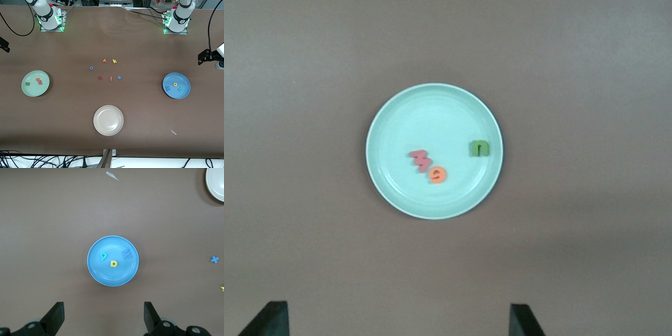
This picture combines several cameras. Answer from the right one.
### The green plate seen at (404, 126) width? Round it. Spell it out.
twenty centimetres

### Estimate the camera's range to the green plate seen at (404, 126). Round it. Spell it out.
fifty-six centimetres

